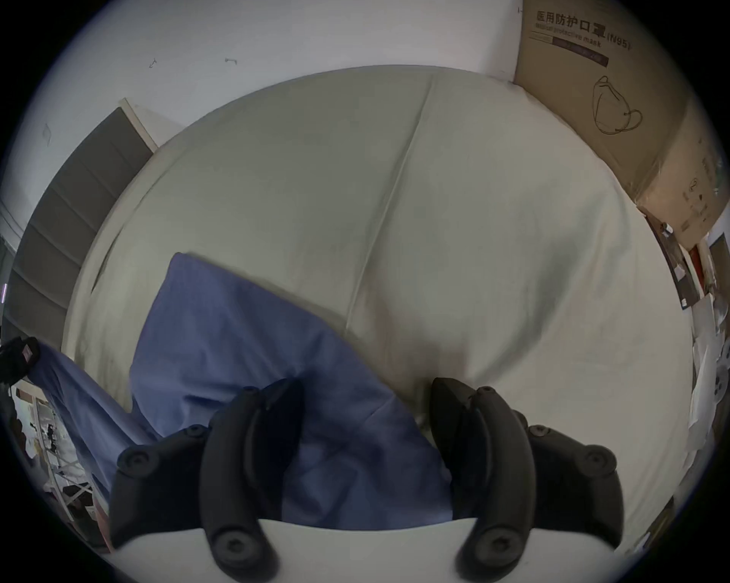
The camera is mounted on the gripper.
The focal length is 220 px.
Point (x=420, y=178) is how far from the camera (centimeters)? about 14.8 centimetres
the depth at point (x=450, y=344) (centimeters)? about 10.0 centimetres
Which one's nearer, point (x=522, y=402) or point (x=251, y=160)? point (x=522, y=402)
